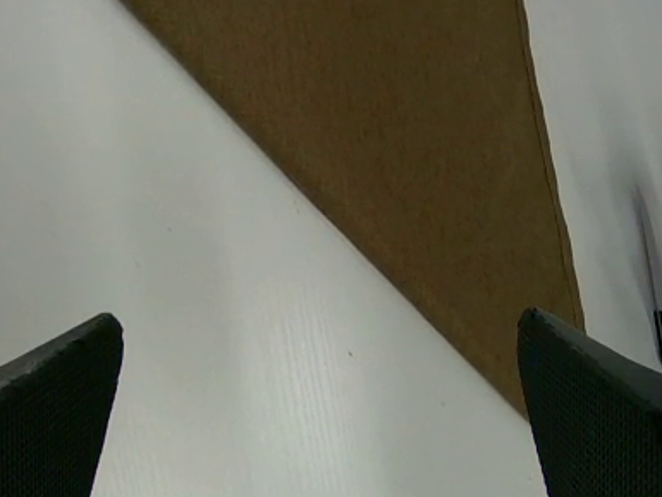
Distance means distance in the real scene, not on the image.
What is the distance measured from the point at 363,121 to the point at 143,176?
0.16 metres

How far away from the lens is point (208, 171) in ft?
1.25

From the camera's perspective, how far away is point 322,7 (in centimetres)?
45.3

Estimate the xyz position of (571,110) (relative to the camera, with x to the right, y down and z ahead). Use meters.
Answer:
(0.220, -0.126, 0.615)

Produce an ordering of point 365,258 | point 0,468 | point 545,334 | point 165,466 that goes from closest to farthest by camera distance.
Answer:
point 0,468
point 545,334
point 165,466
point 365,258

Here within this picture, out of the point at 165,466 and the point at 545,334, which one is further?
the point at 165,466

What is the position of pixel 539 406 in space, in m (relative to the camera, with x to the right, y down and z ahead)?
(0.041, 0.031, 0.133)

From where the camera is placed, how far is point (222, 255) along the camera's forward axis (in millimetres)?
376

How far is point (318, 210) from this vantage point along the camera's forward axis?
1.386 ft

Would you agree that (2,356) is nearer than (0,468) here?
No

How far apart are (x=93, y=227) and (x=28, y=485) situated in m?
0.25

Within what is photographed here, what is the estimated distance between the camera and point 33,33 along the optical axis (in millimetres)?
334

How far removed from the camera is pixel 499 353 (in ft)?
1.61

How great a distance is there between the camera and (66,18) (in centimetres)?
34.6

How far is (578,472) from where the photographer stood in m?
0.11

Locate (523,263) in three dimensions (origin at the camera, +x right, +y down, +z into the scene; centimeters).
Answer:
(15.0, 1.2, 52.8)

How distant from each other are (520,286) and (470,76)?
0.555 ft

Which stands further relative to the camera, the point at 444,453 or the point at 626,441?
the point at 444,453

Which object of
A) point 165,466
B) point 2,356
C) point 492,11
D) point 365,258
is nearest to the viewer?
point 2,356

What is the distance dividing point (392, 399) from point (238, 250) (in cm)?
13.9

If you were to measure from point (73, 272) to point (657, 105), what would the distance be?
0.64 m

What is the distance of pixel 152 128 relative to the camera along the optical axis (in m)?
0.36

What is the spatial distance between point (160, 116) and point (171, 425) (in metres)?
0.17
